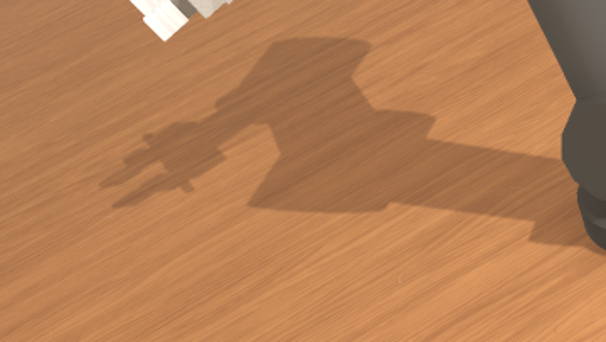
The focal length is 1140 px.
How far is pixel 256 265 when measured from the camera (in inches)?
43.95

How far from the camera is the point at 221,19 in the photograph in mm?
1629

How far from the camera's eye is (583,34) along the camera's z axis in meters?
0.836

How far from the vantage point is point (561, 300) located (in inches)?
35.93

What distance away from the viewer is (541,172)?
41.94 inches

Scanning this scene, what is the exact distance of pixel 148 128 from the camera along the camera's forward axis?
1435 mm
